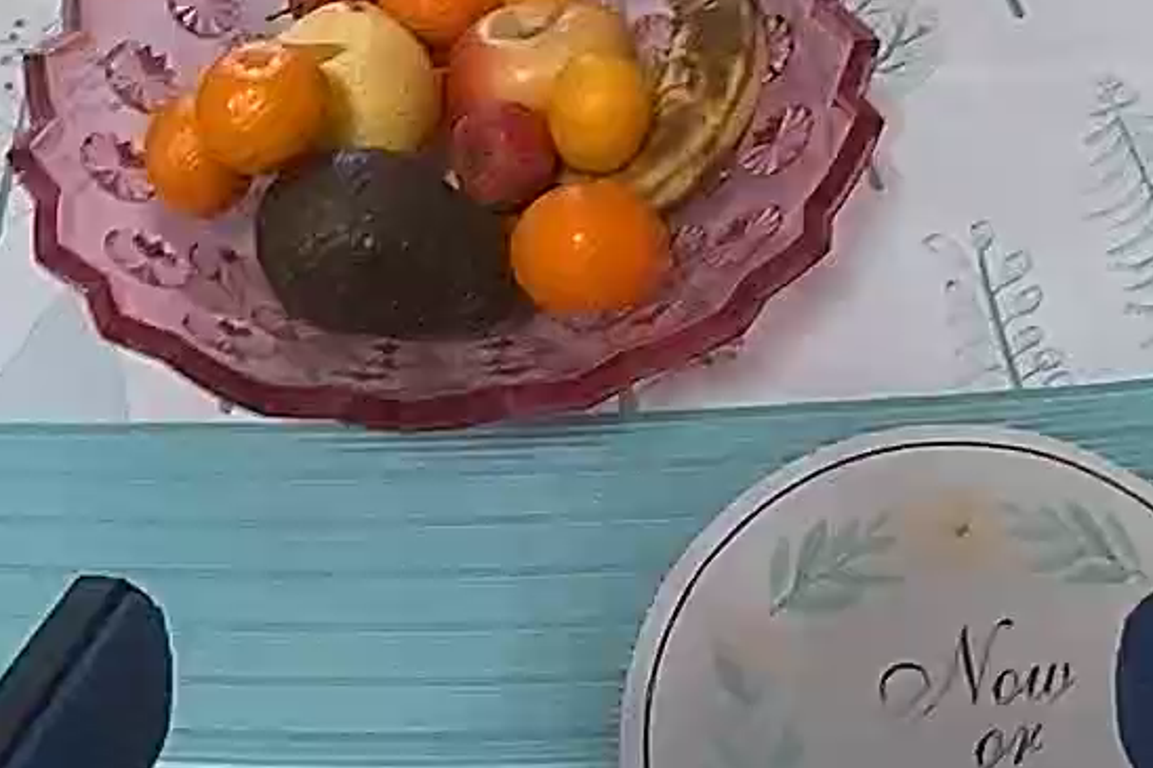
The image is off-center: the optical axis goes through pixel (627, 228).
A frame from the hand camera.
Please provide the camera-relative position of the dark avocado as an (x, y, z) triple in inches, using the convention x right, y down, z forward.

(-2.8, 0.0, 14.3)

